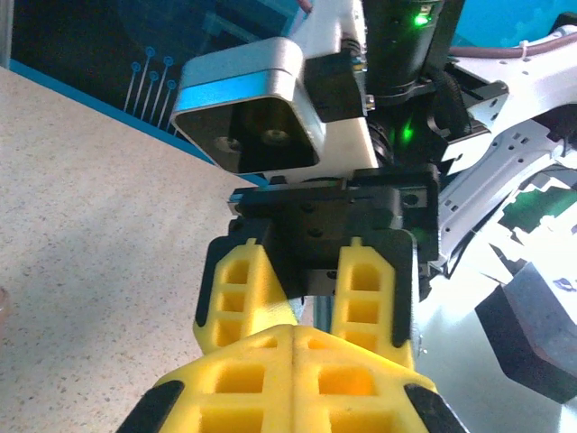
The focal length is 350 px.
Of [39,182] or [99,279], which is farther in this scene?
[39,182]

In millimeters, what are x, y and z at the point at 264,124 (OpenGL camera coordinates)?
(-7, 28, -108)

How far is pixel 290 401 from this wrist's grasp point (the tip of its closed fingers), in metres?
0.034

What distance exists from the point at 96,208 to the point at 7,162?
0.127 metres

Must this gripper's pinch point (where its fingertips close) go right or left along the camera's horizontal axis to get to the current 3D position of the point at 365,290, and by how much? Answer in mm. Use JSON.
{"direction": "right", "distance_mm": 27}

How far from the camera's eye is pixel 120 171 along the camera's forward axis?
1.787 ft

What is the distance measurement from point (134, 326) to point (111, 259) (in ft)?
0.311

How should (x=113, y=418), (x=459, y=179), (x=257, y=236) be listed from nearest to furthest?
(x=257, y=236) → (x=113, y=418) → (x=459, y=179)

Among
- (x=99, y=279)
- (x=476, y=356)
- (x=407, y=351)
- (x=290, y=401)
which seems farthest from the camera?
(x=476, y=356)

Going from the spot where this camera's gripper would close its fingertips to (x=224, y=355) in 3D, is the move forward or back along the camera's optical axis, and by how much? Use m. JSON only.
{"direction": "back", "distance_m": 0.019}

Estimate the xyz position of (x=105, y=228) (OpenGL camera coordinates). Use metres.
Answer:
(-0.230, -0.016, -0.439)

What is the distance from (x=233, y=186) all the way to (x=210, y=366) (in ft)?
2.009

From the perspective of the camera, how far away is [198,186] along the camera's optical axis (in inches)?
24.19

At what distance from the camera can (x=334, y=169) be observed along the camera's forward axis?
0.154 metres

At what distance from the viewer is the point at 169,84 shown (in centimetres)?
69.2

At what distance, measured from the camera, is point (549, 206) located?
1232 mm

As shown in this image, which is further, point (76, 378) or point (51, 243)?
point (51, 243)

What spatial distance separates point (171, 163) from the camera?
633mm

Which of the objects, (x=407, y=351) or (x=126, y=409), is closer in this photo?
(x=407, y=351)

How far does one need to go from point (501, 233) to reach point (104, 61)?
1.314 meters

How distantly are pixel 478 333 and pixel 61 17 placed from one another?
0.982 metres

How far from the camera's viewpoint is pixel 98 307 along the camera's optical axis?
35.2 cm

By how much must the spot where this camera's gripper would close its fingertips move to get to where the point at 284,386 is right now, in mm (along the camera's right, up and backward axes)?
(-2, 3, 30)

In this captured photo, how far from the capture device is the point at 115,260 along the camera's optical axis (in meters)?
0.409

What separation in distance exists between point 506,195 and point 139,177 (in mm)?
512

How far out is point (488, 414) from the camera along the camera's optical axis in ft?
1.616

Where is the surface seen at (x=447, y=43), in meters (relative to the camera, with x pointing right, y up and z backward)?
(0.089, 0.096, -0.194)
